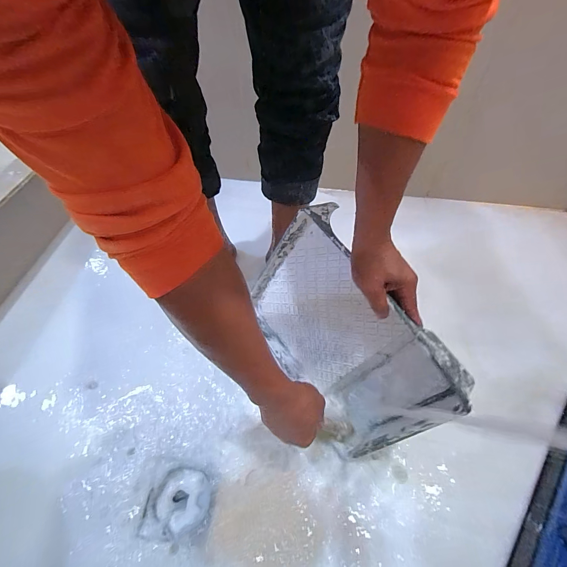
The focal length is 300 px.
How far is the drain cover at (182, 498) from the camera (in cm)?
53.2
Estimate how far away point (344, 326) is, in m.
0.472
